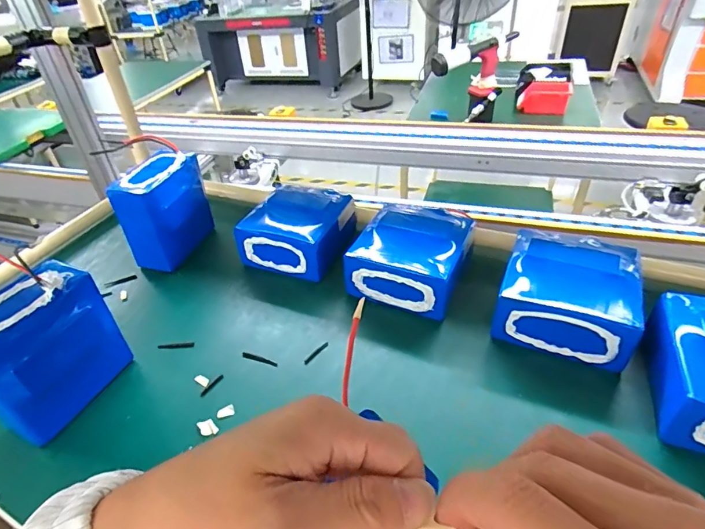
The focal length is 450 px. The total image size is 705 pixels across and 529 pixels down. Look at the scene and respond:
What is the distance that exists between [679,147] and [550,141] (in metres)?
0.288

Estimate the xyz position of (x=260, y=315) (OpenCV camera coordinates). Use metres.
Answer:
(-0.133, 0.072, 0.627)

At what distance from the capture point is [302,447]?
16.8 centimetres

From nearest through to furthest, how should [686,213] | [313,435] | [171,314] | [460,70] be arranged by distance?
[313,435] → [171,314] → [686,213] → [460,70]

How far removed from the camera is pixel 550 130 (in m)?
1.289

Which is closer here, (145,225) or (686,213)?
(145,225)

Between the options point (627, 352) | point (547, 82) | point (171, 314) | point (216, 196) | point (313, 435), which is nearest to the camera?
point (313, 435)

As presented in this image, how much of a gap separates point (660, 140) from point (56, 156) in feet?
8.135

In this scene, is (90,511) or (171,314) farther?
(171,314)

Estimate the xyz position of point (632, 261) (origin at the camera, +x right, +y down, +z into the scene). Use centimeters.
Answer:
(31.9, -0.3, 54.2)

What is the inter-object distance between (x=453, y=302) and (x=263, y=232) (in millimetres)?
296

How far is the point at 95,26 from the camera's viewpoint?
688 millimetres

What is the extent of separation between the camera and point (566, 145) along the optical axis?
128.5 centimetres

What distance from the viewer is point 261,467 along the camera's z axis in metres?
0.160

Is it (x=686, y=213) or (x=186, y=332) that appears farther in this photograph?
(x=686, y=213)

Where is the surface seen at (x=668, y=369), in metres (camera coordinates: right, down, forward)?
(0.304, 0.102, 0.459)

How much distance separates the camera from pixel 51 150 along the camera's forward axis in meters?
2.126

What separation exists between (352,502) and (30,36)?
98.9cm

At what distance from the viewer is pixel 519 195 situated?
85.66 inches

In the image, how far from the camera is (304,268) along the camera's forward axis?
66.5 cm

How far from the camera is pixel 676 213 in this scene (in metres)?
1.064

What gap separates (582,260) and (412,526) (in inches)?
18.22

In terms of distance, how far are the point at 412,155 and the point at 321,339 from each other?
99.1 centimetres
